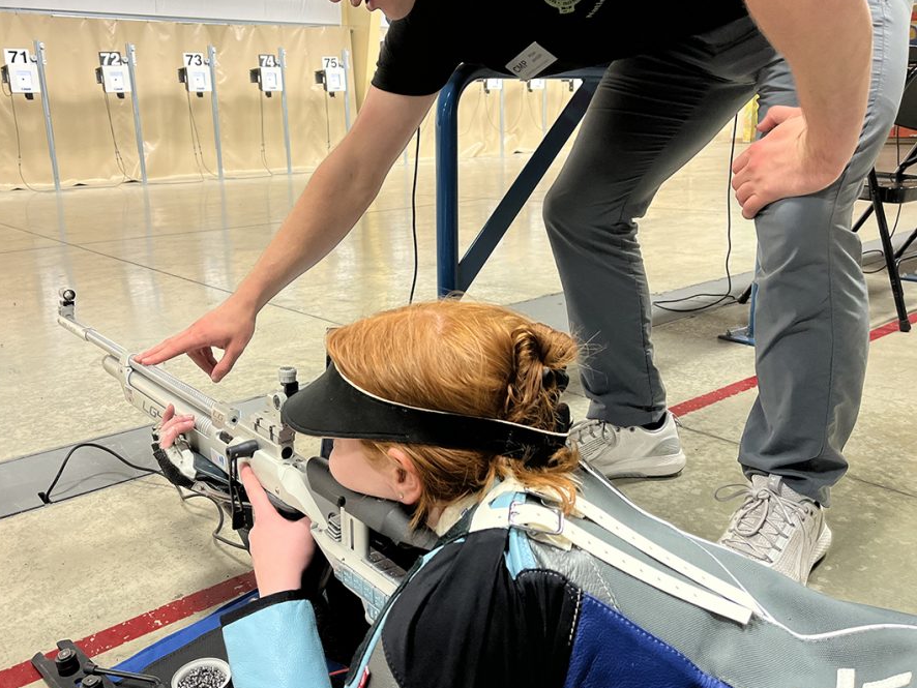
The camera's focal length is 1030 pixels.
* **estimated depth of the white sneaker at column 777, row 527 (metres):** 1.7
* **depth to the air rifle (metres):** 1.6
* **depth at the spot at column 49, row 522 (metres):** 2.1
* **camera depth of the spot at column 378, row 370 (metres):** 1.3
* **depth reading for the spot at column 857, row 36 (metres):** 1.4
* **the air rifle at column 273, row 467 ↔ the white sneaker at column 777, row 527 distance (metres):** 0.9
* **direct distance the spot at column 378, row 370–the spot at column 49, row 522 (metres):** 1.1
